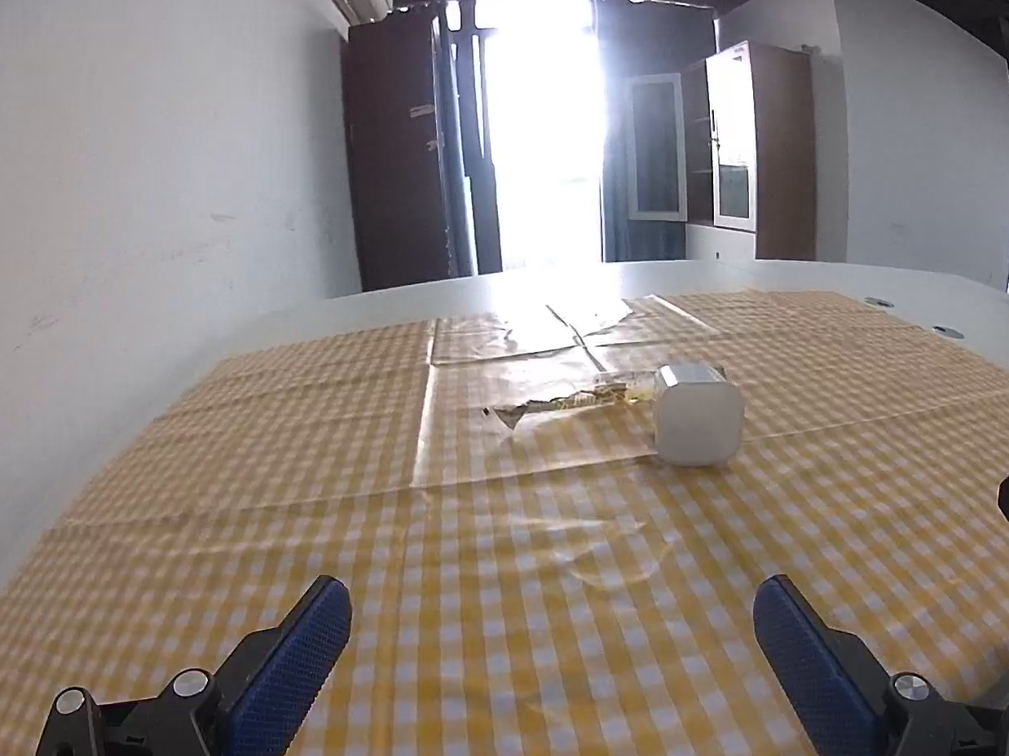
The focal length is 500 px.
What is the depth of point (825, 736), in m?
0.070
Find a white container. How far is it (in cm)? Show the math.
Pixel: (696, 403)
Edge pixels: (698, 362), (698, 465)
Size in the image = 465 - 362 = 103 px
Physical size ≈ 7.4 cm
Distance = focal length * physical size / size in the image = 500 * 7.4 / 103 = 35.9 cm
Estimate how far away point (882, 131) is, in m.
1.828
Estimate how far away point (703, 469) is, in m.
0.352
